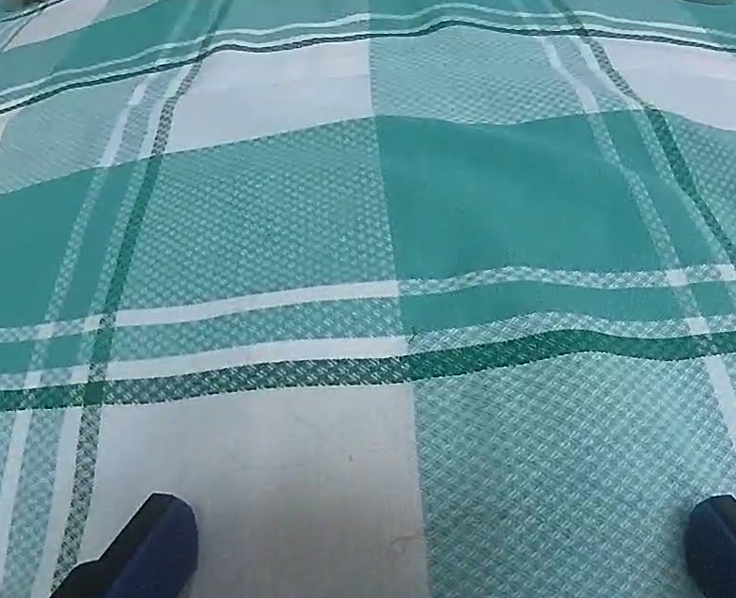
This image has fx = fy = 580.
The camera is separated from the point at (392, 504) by 4.4 inches.
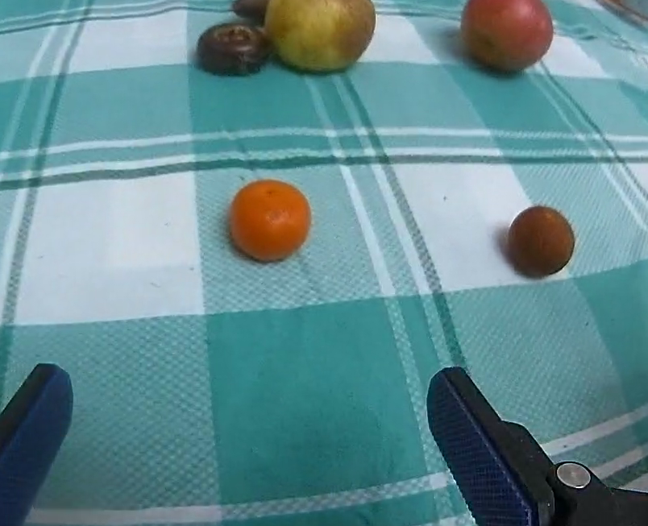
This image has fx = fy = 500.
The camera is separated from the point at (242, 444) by 6.1 inches.
